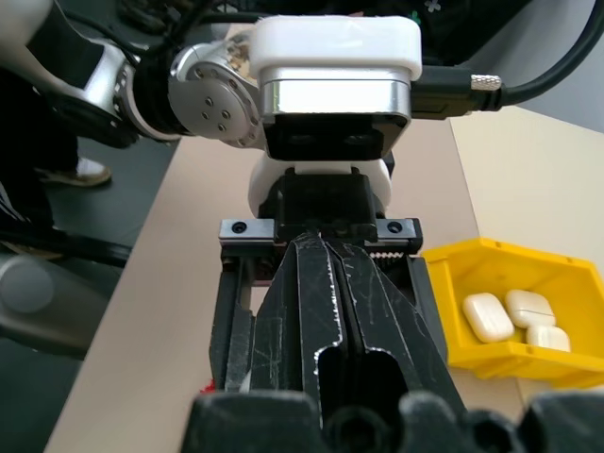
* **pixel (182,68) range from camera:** 21.4cm
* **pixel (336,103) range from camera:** 9.4cm
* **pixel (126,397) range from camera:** 26.9cm
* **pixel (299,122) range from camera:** 10.0cm
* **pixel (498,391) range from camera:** 33.3cm
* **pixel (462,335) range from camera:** 34.1cm
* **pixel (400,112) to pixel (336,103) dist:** 1.6cm
